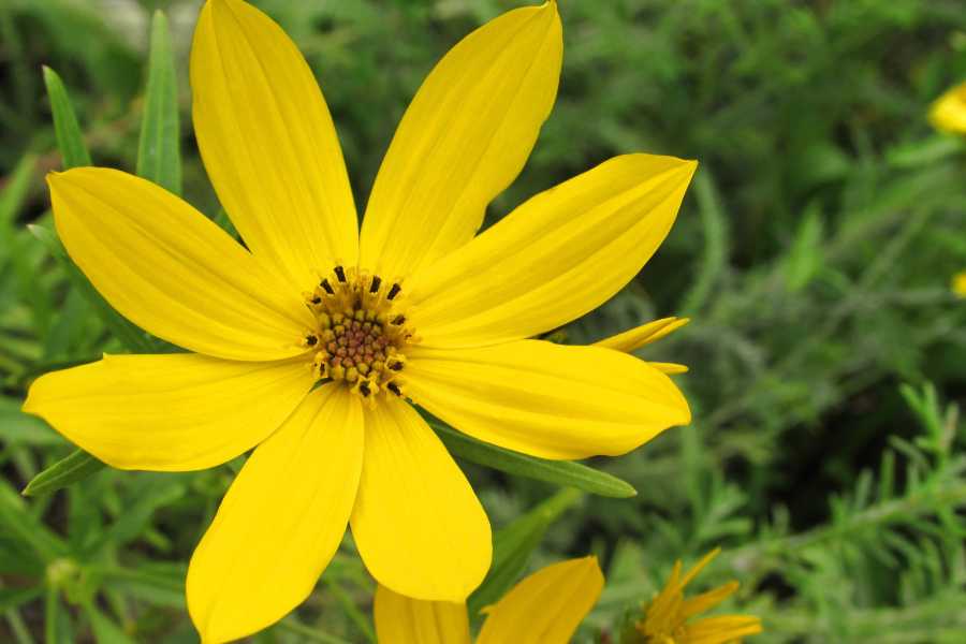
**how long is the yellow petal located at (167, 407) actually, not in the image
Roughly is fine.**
2 centimetres

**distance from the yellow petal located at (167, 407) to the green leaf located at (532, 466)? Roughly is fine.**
3 centimetres

